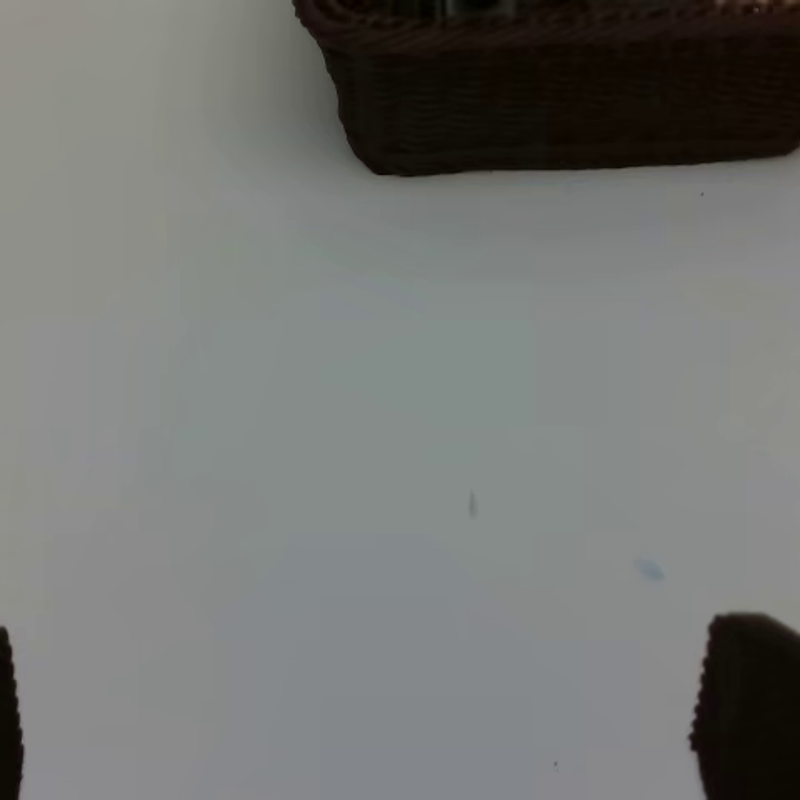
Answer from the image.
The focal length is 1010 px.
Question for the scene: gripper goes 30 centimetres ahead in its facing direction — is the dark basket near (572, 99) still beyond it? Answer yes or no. yes
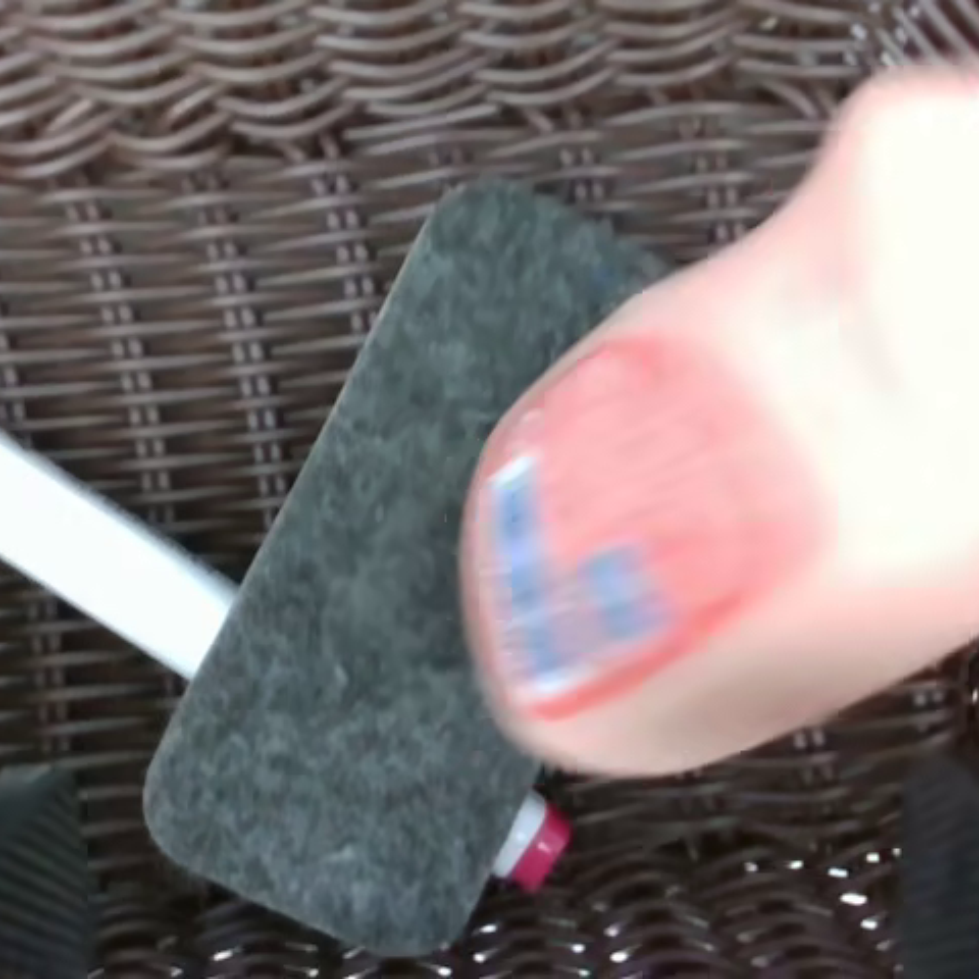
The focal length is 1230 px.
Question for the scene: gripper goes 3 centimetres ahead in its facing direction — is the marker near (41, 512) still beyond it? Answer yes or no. yes
